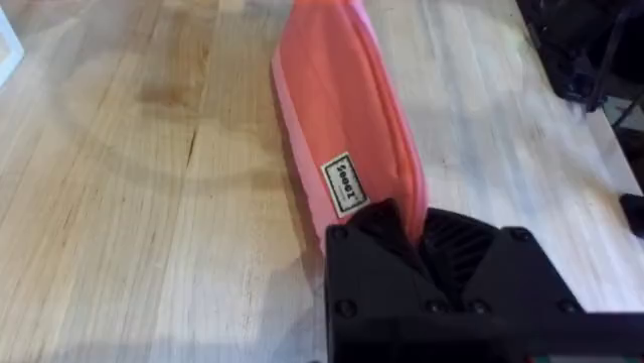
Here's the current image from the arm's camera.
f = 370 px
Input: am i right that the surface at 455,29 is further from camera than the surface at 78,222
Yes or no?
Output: yes
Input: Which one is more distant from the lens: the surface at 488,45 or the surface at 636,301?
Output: the surface at 488,45
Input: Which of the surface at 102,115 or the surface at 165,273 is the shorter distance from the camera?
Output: the surface at 165,273
